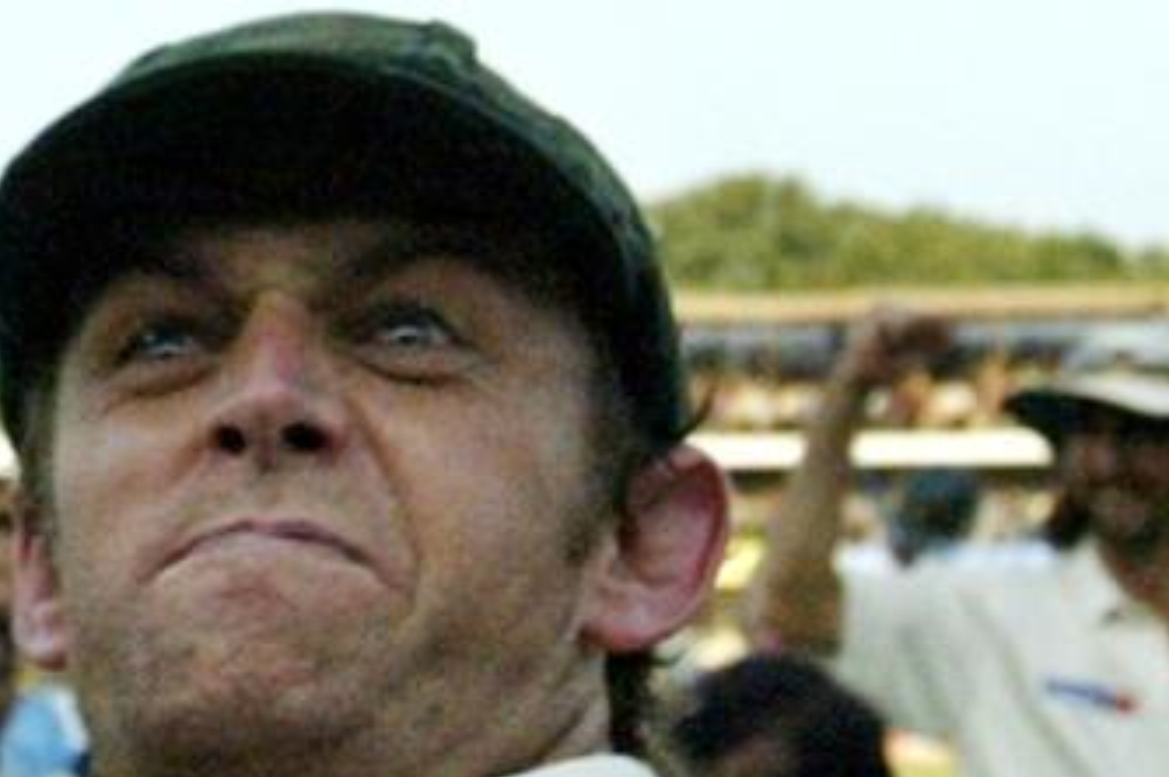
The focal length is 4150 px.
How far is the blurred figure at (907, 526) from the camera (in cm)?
1010.2
